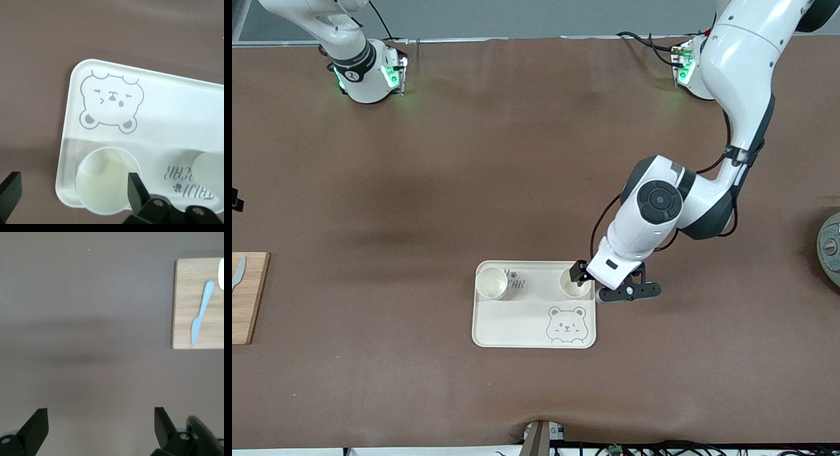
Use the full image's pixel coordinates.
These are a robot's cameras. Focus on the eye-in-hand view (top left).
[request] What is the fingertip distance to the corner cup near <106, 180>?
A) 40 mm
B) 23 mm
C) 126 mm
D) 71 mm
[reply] C
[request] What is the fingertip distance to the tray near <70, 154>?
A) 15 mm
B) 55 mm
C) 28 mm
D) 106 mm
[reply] D
